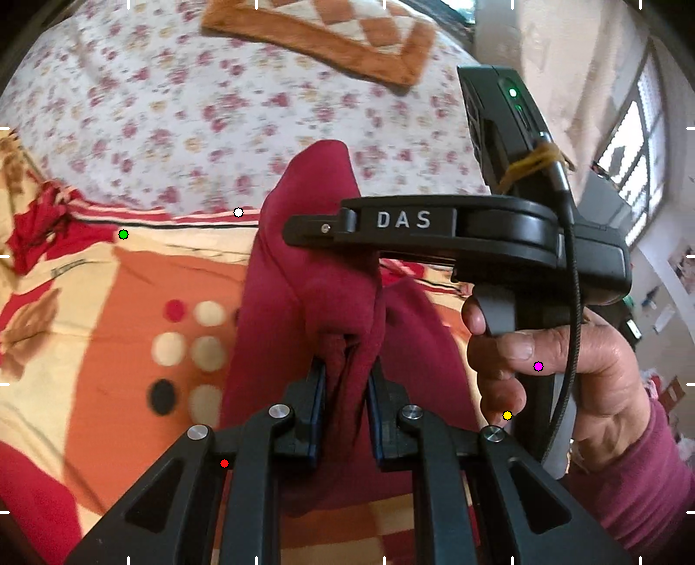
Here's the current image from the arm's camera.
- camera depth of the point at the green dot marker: 25.9 cm
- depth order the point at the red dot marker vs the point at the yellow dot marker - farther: the point at the yellow dot marker
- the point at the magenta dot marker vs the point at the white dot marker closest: the point at the magenta dot marker
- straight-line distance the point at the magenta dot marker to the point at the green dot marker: 43.2 cm
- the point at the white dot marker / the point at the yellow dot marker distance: 38.8 cm
